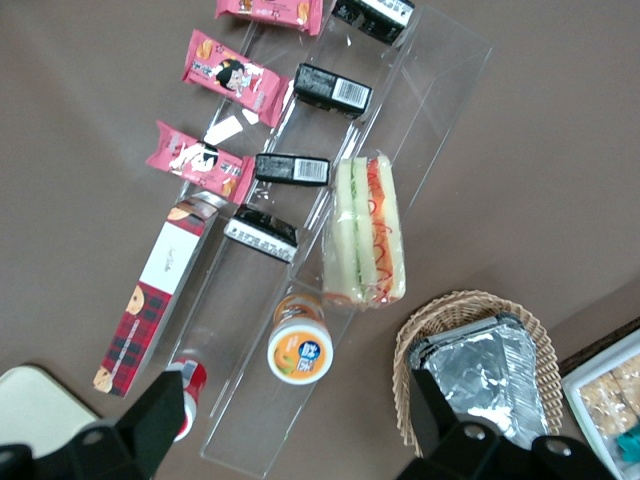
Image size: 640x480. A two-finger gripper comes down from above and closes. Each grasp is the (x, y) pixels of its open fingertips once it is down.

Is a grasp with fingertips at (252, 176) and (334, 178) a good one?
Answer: No

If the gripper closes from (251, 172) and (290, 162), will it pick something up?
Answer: No

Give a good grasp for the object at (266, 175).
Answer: [[286, 205], [297, 133]]

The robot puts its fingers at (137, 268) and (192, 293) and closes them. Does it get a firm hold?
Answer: Yes

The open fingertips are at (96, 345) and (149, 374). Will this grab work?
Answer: No

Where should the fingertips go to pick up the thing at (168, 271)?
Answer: [[132, 286], [182, 308]]

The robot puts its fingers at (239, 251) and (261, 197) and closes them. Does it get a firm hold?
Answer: Yes

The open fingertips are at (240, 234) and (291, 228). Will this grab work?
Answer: No

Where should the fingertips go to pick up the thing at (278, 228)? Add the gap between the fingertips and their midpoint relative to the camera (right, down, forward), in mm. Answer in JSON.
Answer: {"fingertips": [[255, 254], [276, 208]], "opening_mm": 55, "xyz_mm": [-63, -9, 416]}

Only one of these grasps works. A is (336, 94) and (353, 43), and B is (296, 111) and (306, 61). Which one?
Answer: B

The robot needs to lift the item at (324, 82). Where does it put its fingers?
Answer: [[323, 120], [339, 70]]

